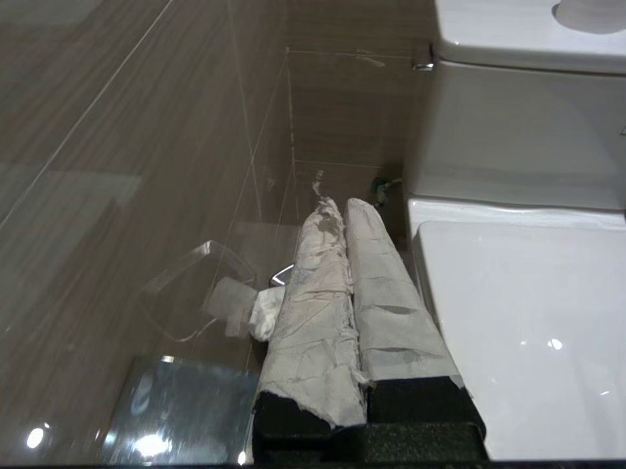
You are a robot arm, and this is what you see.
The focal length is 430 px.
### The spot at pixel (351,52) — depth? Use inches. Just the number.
35.4

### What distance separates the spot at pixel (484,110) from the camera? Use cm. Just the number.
65.4

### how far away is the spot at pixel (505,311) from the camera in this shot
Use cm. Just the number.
64.5

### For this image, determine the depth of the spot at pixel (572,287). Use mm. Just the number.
666

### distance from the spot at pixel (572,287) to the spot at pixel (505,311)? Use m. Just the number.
0.122

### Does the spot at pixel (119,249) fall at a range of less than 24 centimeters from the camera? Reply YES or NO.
NO

